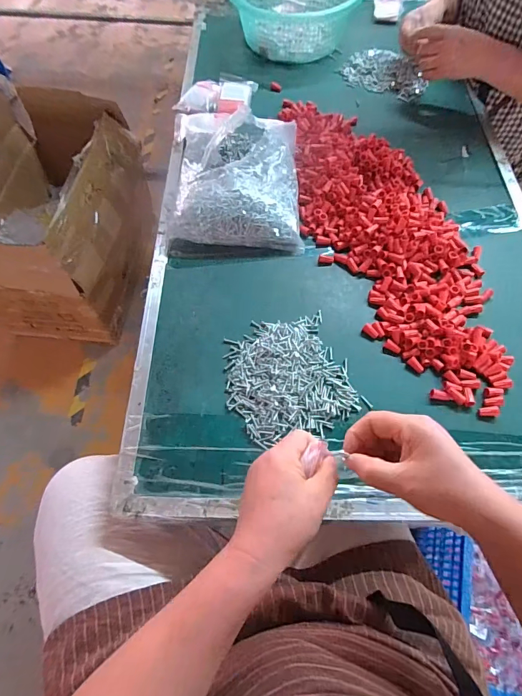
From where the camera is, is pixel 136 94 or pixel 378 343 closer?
pixel 378 343

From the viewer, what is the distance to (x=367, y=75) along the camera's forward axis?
80.6 centimetres

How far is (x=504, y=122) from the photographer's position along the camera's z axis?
78.8 centimetres

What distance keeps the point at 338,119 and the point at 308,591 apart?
29.57 inches

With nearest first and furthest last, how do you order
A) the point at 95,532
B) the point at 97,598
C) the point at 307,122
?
the point at 97,598 < the point at 95,532 < the point at 307,122

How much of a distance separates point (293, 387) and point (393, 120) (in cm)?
60.7

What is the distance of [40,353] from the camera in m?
1.357

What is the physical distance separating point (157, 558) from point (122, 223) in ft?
3.492

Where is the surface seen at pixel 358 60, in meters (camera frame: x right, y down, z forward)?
(0.205, -0.604, 0.818)

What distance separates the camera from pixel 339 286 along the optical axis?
57.7 cm

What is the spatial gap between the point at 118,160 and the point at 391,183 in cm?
95.7

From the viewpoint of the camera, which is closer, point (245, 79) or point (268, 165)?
point (268, 165)

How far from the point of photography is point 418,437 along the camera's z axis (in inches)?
12.36

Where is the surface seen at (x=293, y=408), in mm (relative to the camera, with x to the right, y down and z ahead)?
(39, 75, 477)

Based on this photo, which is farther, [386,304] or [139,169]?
[139,169]

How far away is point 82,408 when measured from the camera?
126.3cm

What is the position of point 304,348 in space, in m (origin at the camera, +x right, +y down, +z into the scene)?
(0.057, 0.000, 0.513)

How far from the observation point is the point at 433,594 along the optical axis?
441 millimetres

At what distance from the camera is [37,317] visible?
1.274m

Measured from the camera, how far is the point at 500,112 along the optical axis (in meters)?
0.775

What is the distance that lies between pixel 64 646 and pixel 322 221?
623mm

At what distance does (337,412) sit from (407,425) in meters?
0.160

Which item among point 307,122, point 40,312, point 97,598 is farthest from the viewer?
point 40,312
